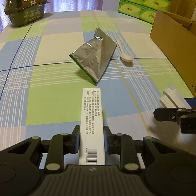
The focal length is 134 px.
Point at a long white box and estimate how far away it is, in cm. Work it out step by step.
Location: (91, 117)
Edges: (80, 126), (103, 126)
Span in pixels = 103 - 80 = 23 px
Actual span: about 2.6 cm
Distance from the camera = focal length * actual span / span in pixels = 134 * 2.6 / 23 = 15.1 cm
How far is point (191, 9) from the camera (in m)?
0.656
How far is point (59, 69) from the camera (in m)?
0.314
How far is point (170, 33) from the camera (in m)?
0.341
